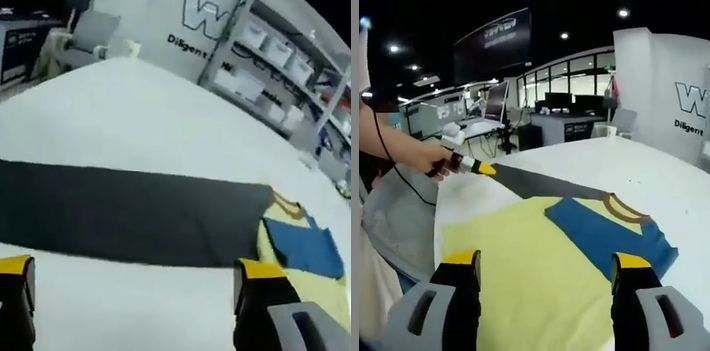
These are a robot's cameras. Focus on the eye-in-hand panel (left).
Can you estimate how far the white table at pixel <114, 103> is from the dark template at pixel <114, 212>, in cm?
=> 25.4 cm
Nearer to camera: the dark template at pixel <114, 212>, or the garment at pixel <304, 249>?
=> the dark template
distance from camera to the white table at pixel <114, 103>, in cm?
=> 36.5 cm
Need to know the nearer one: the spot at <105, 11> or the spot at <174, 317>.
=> the spot at <174, 317>
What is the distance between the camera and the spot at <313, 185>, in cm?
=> 71.5 cm
